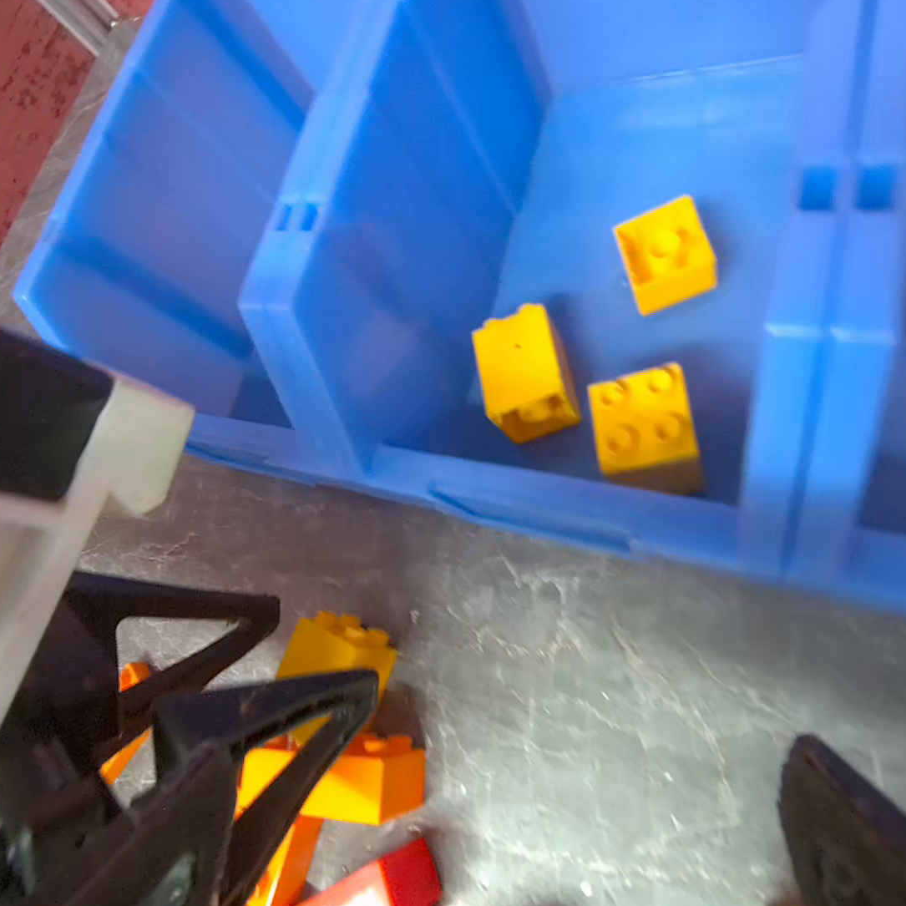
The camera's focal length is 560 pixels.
Prompt: To increase the gap between the yellow lego at pixel (523,367) and the yellow brick at pixel (372,785) by moving only the yellow lego at pixel (523,367), do I sweep it right or left in the image? Format: JSON
Response: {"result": "right"}

Prompt: Someone meant to say 'the right one' of the yellow brick at pixel (372,785) and the yellow lego at pixel (523,367), as the camera sees them, but said 'the left one' by mistake. Which did they intend, the yellow brick at pixel (372,785) or the yellow lego at pixel (523,367)? Format: JSON
Response: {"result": "the yellow lego"}

Prompt: With a gradient filter shading the lower part of the frame, which of the yellow cube at pixel (645,437) or the yellow brick at pixel (372,785) receives heavier shading? Format: JSON
Response: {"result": "the yellow brick"}

Prompt: In a top-to-bottom list of what's in the photo, would the yellow cube at pixel (645,437) be placed ahead of the yellow brick at pixel (372,785)? Format: JSON
Response: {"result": "yes"}

